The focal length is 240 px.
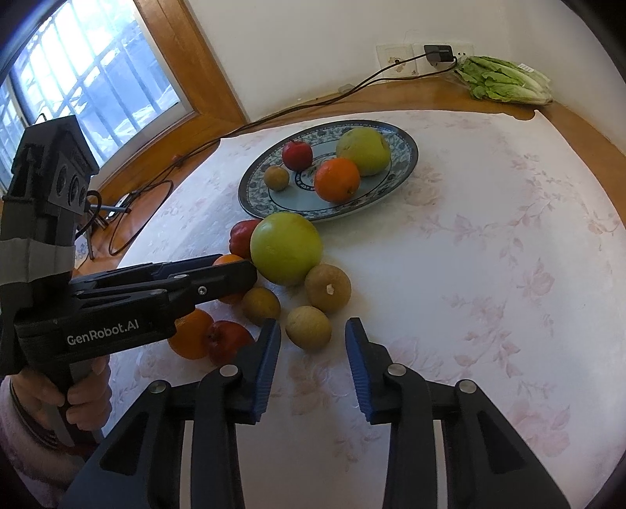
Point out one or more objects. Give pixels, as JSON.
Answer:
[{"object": "plate", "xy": [381, 187]}]

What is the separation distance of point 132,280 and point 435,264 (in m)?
0.203

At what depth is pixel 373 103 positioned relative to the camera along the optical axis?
346 millimetres

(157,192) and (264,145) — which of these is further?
(157,192)

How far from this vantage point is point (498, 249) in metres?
0.123

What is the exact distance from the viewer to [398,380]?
7.0 centimetres

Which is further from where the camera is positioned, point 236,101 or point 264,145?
point 236,101

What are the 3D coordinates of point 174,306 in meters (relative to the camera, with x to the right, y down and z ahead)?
(-0.060, 0.019, 0.092)

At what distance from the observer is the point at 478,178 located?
0.162 meters

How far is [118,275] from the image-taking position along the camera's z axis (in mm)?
126

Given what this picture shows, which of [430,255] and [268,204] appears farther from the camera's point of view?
[268,204]

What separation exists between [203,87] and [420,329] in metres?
0.584

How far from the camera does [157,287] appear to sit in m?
0.094

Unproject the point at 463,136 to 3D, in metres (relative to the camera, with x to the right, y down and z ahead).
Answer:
(0.171, -0.144, 0.204)

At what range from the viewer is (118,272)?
12.8 cm

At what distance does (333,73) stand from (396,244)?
19.13 inches

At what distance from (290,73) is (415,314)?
53.8 cm

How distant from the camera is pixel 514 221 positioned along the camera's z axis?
0.127 meters
